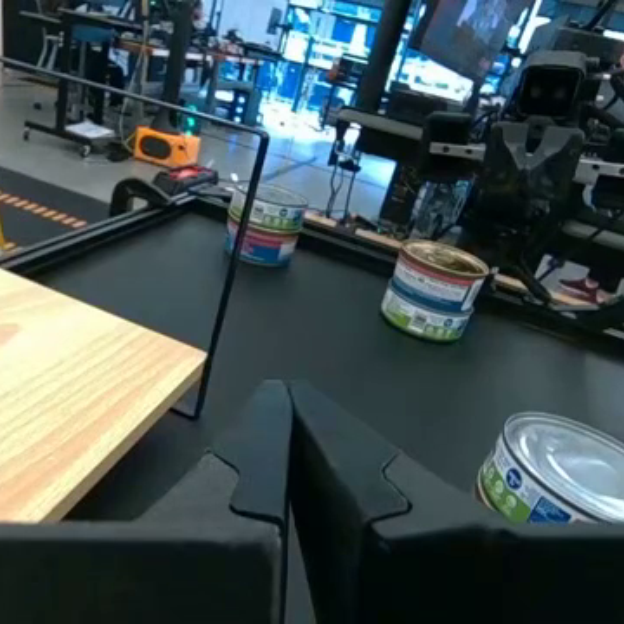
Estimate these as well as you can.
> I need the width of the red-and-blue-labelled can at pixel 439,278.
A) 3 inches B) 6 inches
A
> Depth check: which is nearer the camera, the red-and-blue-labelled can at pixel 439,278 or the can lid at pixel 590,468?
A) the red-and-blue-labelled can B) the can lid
B
